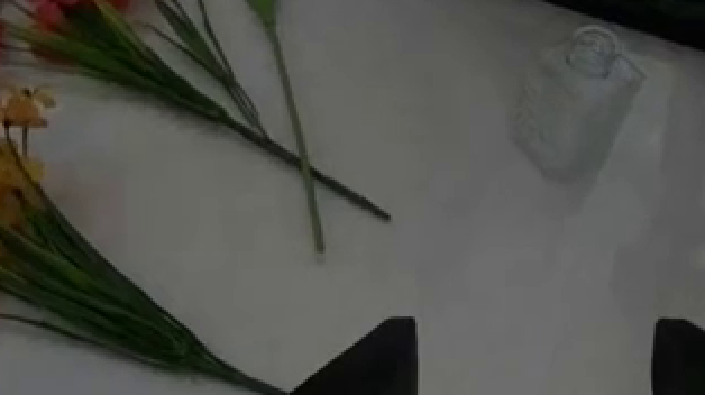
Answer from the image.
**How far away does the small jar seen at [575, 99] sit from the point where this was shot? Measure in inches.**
16.4

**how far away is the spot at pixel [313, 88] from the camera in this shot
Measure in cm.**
50.4

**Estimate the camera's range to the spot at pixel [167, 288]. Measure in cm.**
41.5

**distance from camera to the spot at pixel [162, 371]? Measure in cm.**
38.6

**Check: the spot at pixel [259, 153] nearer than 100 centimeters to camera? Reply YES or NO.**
YES

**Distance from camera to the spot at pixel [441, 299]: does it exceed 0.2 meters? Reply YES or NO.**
YES

